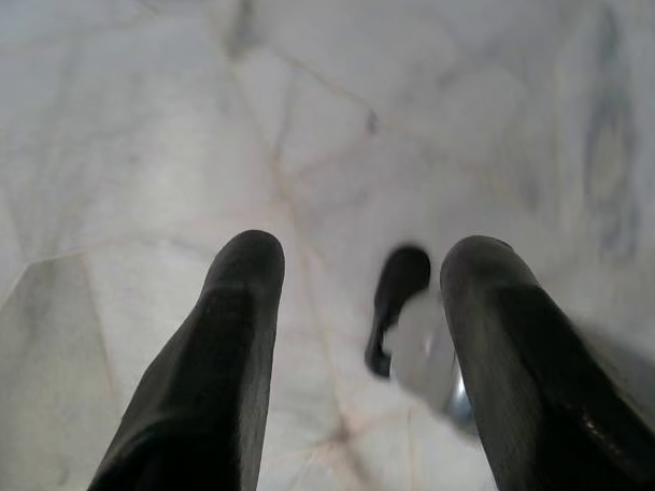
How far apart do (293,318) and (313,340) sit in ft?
0.142

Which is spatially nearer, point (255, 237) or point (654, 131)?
point (255, 237)

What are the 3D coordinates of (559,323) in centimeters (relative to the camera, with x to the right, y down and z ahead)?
(3.6, 1.2, 6.7)

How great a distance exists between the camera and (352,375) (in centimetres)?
64.0

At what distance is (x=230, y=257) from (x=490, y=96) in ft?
2.120

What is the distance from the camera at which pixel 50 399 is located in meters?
0.653

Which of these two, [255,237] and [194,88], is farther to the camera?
[194,88]

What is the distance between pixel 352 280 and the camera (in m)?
0.639

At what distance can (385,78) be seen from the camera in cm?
64.0

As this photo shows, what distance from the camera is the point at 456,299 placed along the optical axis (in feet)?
0.310

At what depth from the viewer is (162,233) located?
646 mm

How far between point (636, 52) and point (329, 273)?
56.2cm

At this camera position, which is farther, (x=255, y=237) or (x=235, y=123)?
(x=235, y=123)

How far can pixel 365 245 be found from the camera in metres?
0.639

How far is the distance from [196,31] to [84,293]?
1.381ft

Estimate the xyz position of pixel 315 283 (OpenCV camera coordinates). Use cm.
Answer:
(-1.7, 5.6, 64.0)

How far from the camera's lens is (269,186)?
0.641 meters

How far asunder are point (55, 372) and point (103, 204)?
10.21 inches

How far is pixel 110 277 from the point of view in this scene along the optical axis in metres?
0.649

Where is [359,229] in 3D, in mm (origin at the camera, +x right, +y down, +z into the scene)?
(47, -23, 639)

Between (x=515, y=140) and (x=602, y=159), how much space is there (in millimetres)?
134
